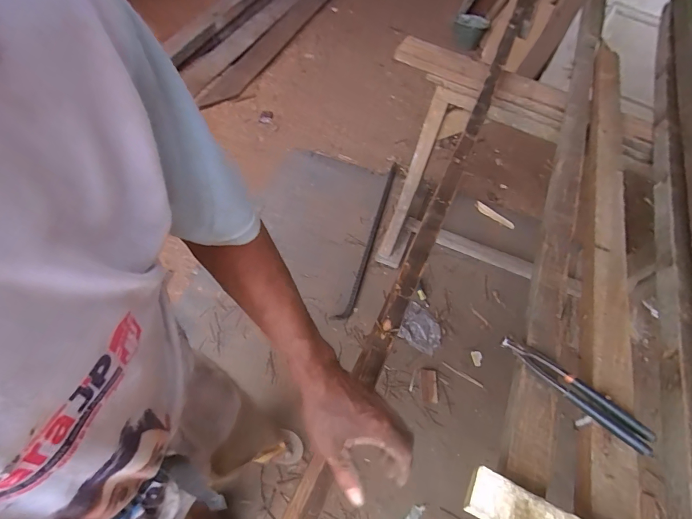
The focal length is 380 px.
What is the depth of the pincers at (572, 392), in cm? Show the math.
Opposite edges: (502, 340), (652, 446)
Physical size ≈ 25.4 cm
Size in the image = sqrt((652 - 502)^2 + (446 - 340)^2) = 184 px
Distance from the camera = focal length * physical size / size in the image = 380 * 25.4 / 184 = 52.5 cm
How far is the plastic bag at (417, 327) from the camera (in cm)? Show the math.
Opposite edges: (402, 318), (441, 339)
Physical size ≈ 17.0 cm
Size in the image = sqrt((441 - 402)^2 + (339 - 318)^2) = 44 px
Distance from the camera = focal length * physical size / size in the image = 380 * 17.0 / 44 = 146.8 cm
